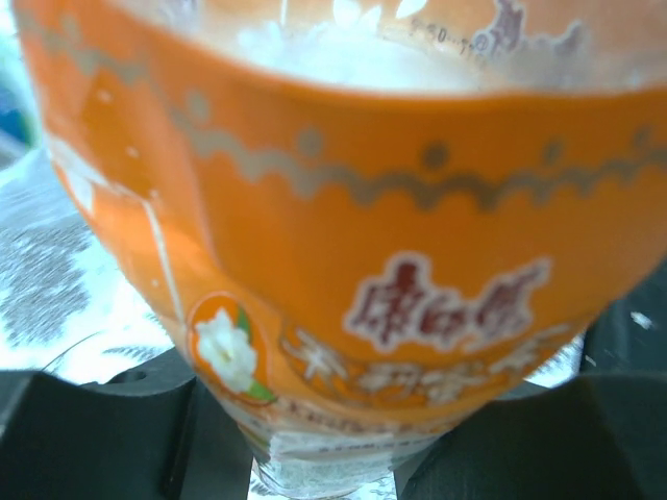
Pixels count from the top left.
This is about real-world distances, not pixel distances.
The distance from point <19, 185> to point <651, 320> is 13.9 in.
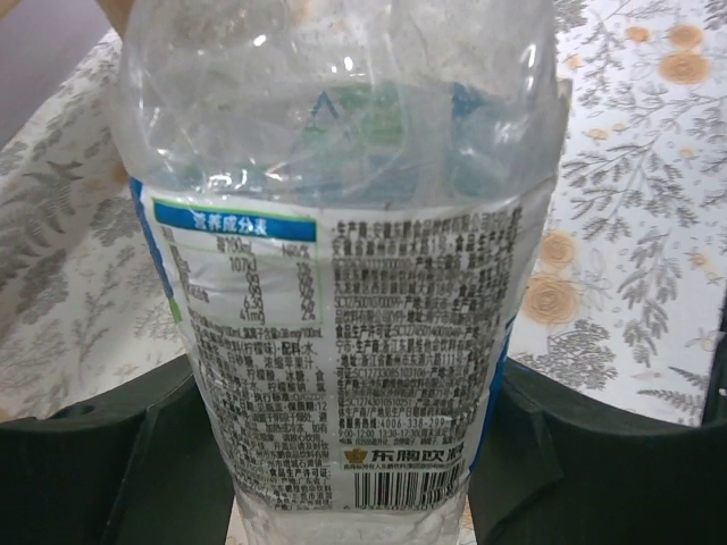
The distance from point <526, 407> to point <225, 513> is 2.9 in.
